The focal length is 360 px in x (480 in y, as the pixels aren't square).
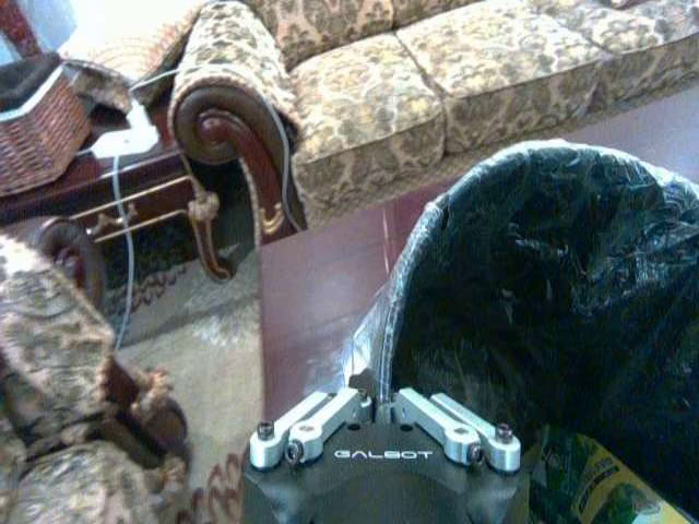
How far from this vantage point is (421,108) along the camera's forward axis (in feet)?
3.91

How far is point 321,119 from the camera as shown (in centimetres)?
121.9

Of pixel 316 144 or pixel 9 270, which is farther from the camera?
pixel 316 144

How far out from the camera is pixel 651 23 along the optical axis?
1.22m

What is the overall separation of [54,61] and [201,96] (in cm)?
62.5

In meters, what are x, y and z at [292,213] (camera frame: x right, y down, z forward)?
(-0.225, -0.144, 1.297)

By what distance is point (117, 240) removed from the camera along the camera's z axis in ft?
4.27

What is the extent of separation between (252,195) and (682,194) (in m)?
1.18

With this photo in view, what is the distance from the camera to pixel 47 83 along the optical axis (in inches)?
45.57

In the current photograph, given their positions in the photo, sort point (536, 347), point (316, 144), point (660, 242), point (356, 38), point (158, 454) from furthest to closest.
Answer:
point (356, 38) > point (316, 144) > point (158, 454) > point (536, 347) > point (660, 242)

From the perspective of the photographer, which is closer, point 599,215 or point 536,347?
point 599,215

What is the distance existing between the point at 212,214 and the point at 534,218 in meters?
1.16

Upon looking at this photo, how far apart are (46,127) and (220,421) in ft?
2.98

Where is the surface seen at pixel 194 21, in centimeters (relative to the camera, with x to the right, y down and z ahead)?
(-63.2, -73.1, 140.6)

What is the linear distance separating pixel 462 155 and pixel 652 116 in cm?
53.4

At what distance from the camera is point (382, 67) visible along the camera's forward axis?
1361mm

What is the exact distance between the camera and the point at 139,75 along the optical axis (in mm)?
1252

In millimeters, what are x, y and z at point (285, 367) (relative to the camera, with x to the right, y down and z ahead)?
(-121, 135, 628)

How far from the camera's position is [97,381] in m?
0.69

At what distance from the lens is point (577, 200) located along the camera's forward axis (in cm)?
26.9

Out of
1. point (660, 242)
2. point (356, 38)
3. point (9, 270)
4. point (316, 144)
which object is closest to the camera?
point (660, 242)

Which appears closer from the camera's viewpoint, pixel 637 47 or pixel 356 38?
pixel 637 47

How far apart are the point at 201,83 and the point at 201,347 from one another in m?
0.74
